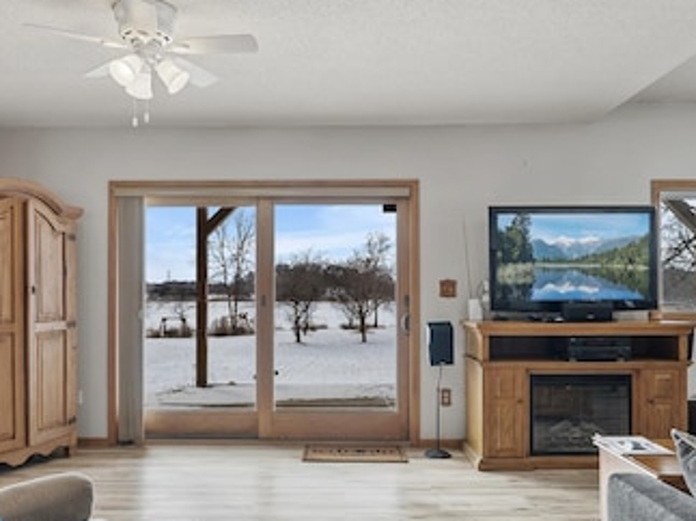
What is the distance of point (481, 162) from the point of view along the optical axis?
537 centimetres

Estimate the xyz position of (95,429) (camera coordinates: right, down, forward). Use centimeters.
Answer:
(-194, 131, 521)

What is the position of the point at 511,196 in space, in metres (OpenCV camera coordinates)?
(1.25, -0.48, 5.37)

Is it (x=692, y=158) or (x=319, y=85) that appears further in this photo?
(x=692, y=158)

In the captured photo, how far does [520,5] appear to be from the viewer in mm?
3051

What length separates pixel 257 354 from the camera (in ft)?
17.6

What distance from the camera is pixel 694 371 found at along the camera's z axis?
523cm

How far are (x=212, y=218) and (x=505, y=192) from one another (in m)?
2.28

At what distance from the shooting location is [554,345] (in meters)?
5.10

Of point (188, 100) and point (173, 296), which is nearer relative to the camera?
point (188, 100)

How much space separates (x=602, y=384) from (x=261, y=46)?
125 inches

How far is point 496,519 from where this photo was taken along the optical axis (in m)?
3.56

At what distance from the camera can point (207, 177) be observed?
5312 mm

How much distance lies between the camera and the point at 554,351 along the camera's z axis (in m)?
5.08

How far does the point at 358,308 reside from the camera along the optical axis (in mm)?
5442

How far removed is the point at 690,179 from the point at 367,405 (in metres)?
2.99

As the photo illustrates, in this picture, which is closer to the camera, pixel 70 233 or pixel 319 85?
pixel 319 85

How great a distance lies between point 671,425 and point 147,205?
4130 millimetres

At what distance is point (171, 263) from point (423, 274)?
198cm

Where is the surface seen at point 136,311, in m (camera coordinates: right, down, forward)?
(-1.65, 0.40, 5.33)

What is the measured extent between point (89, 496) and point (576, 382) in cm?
354
